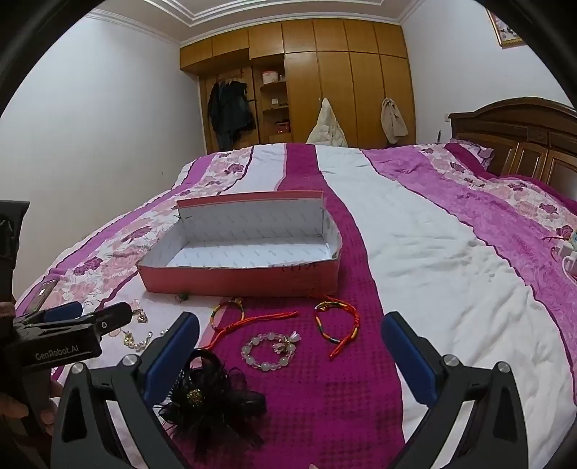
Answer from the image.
Question: Along the viewing direction, how far away is the wardrobe located at (325, 79) in millimetres? Return JSON.
Answer: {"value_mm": 2000}

Question: depth of the open red box located at (238, 280)
(Unit: millimetres) Return JSON.
Answer: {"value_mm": 247}

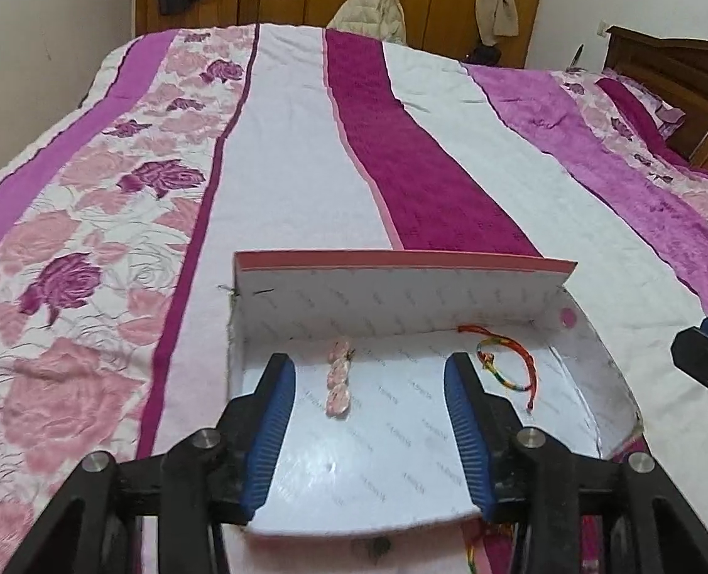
Question: Along the viewing direction, how far away is the spot at pixel (302, 330) in millimetres? Return JSON.
Answer: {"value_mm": 297}

Question: depth of the striped bedspread located at (272, 184)
(Unit: millimetres) Return JSON.
Answer: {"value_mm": 473}

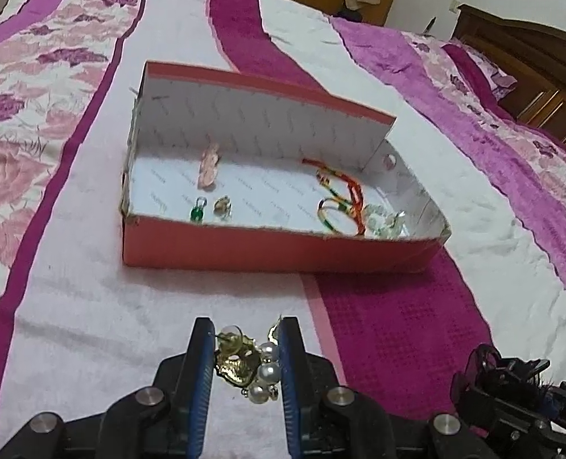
Question: Along the viewing direction, how far away is the earring located at (249, 369) in millimetres? Return JSON.
Answer: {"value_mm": 108}

Question: depth of the red box located at (249, 252)
(Unit: millimetres) Return JSON.
Answer: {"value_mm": 227}

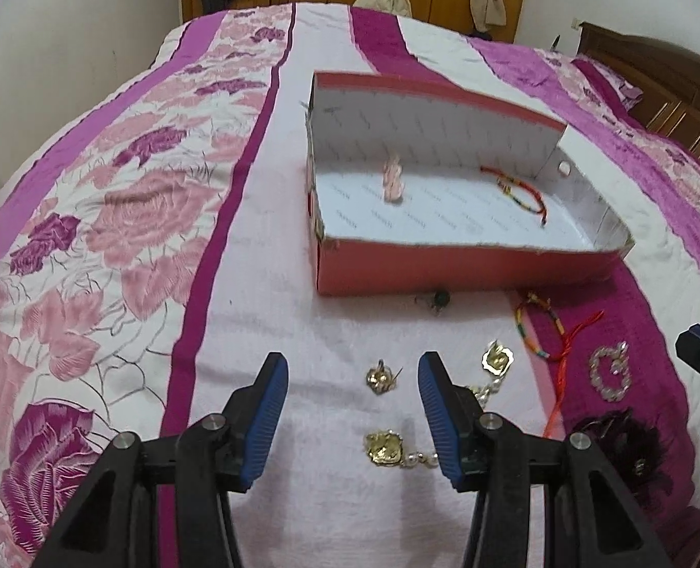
Question: Along the viewing direction, how far away is the pink clip located at (392, 179) in millimetres? Return JSON.
Answer: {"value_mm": 251}

Question: depth of the spot at pixel (442, 490)
(Unit: millimetres) Return JSON.
Answer: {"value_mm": 121}

